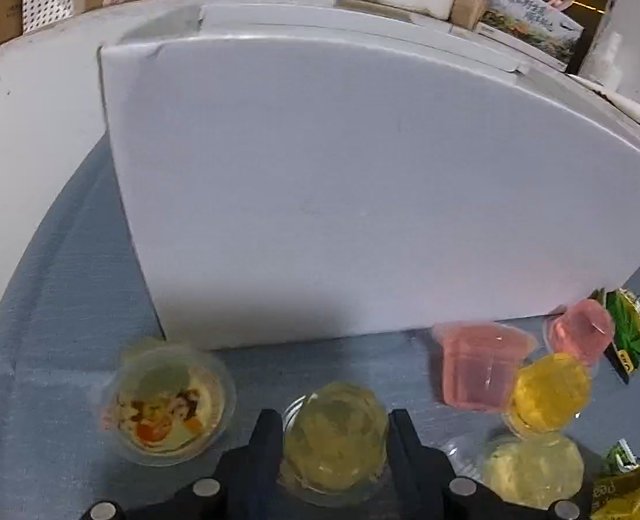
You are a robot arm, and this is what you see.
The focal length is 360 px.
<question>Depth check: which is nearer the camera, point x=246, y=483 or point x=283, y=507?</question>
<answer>Point x=246, y=483.</answer>
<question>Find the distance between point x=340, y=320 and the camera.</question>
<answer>Approximately 14.2cm.</answer>
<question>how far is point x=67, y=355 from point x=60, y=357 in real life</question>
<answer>Approximately 0.4cm.</answer>
